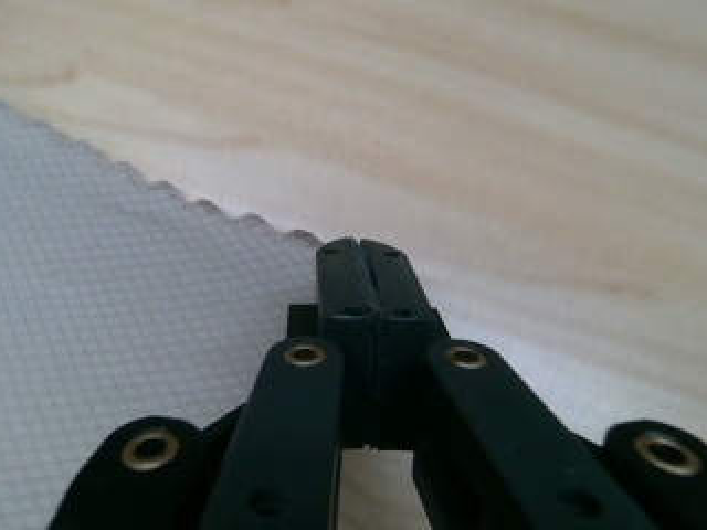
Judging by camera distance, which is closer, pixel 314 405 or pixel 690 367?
pixel 314 405

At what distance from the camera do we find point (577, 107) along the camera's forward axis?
0.15 m

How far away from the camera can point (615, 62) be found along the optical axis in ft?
0.54

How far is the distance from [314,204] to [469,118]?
0.187ft

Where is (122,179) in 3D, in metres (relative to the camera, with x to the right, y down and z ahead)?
(-0.064, -0.024, 0.129)

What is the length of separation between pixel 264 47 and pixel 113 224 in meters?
0.08

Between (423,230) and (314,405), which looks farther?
(423,230)

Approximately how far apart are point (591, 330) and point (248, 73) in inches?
4.83

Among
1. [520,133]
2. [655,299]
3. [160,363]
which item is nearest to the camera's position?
[160,363]

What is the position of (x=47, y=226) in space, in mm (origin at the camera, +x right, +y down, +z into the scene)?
(-81, -10, 121)

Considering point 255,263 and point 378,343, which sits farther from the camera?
point 255,263

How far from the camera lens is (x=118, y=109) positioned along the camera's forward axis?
14.0 cm

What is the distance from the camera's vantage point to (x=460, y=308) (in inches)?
4.76

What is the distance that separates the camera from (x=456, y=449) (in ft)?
0.21

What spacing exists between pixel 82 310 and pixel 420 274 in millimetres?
84

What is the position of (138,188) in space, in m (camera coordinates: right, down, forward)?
(-0.060, -0.021, 0.128)

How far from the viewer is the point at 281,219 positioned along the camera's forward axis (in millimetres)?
128

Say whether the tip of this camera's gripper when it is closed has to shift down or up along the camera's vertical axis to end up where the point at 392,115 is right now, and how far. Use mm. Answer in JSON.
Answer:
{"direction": "up", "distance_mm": 52}

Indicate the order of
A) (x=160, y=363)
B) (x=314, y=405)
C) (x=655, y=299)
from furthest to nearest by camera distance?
(x=655, y=299)
(x=160, y=363)
(x=314, y=405)

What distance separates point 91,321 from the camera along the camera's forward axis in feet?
0.36

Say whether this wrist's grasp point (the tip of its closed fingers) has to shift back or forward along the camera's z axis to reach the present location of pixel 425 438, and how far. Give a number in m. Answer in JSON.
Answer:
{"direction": "back", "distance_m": 0.036}

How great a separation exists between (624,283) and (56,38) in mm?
187

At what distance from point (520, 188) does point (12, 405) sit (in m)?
0.14

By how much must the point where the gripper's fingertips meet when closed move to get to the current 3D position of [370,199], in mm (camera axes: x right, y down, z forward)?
(4, -24, 20)

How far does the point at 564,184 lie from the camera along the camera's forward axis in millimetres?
141

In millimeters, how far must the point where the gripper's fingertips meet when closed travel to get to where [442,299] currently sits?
24

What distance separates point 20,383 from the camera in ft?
0.34
